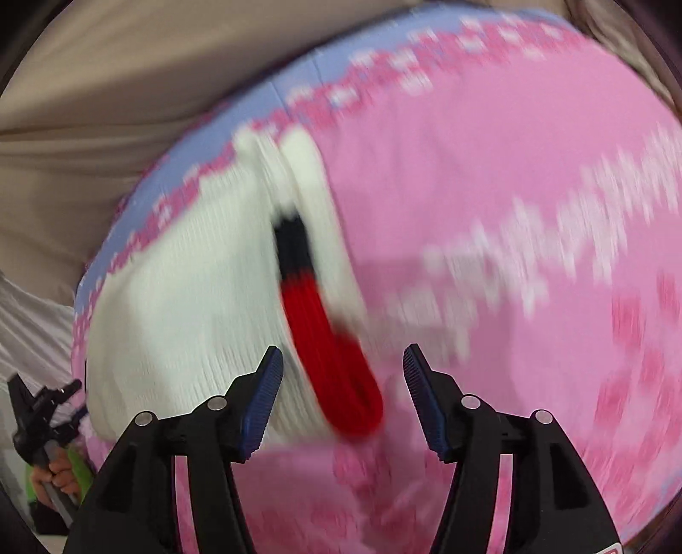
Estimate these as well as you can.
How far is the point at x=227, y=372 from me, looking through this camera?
162 millimetres
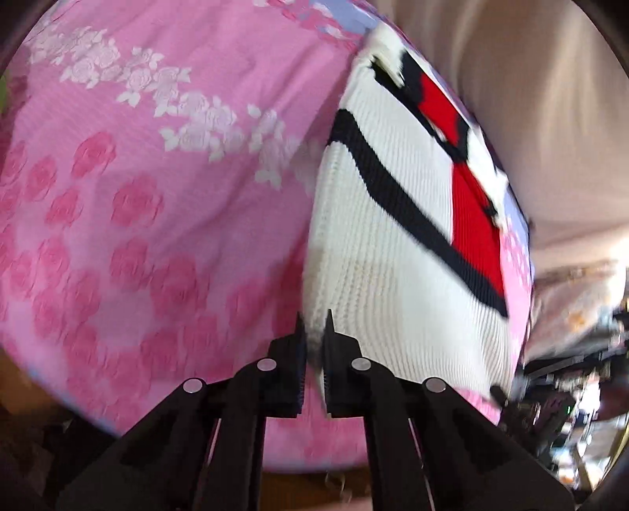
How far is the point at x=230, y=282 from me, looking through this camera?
142 millimetres
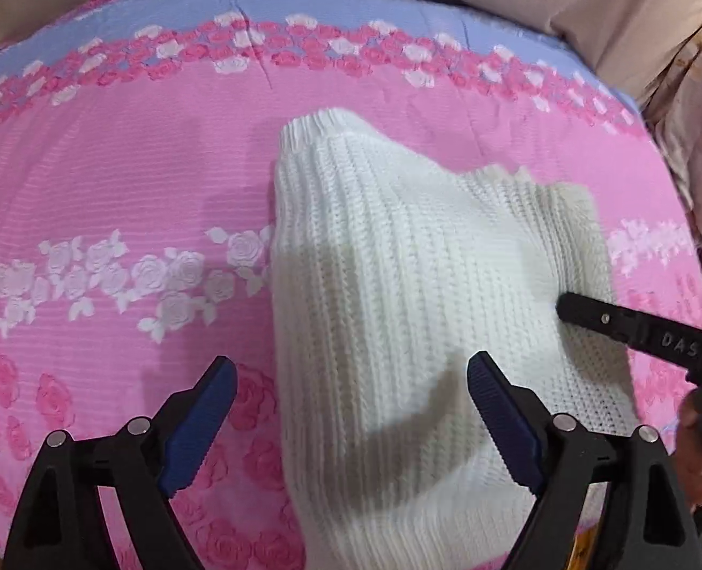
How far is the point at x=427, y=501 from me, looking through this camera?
121 millimetres
